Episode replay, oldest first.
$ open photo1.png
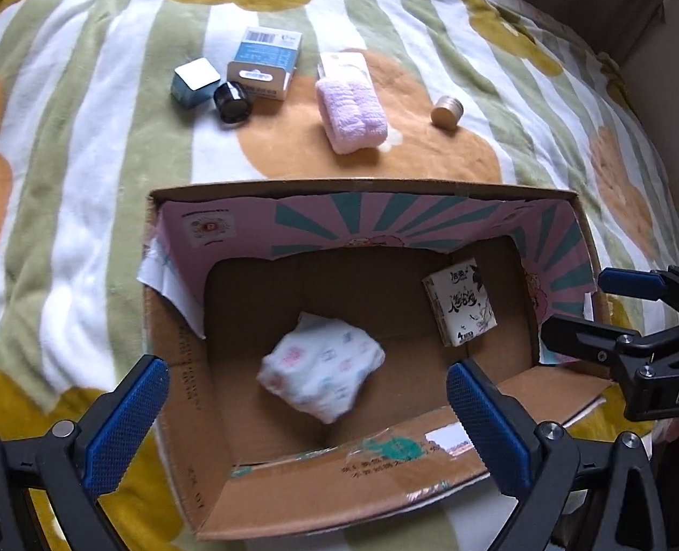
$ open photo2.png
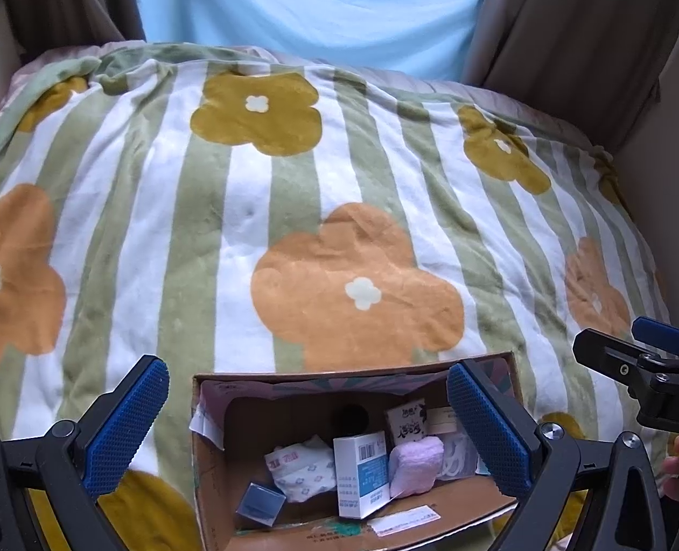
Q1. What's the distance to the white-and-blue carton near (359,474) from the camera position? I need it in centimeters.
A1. 29.4

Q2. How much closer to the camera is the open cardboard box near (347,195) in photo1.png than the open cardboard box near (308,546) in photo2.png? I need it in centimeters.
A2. 5.6

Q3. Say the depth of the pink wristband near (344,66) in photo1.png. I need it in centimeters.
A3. 33.4

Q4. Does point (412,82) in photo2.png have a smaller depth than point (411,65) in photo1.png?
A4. nope

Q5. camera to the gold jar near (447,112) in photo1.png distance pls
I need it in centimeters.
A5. 32.8

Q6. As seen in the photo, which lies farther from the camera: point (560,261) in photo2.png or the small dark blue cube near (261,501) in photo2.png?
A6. point (560,261) in photo2.png

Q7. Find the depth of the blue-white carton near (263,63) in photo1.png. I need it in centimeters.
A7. 29.4

